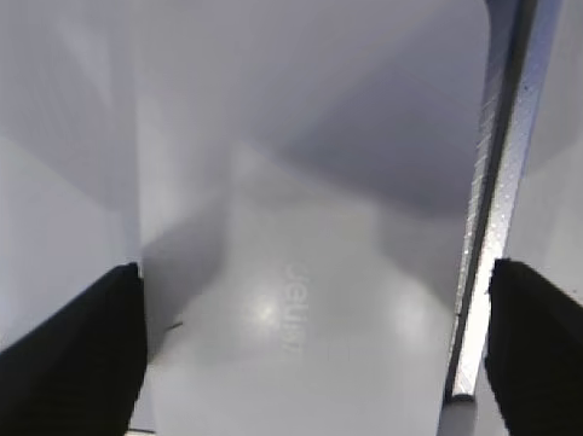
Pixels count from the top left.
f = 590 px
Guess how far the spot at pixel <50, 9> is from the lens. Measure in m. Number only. 0.138
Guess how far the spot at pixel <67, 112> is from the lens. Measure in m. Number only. 0.148
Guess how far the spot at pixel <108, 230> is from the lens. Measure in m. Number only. 0.160
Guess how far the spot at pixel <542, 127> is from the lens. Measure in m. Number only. 0.142
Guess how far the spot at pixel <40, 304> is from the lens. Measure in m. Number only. 0.173
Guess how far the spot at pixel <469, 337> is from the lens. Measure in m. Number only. 0.155
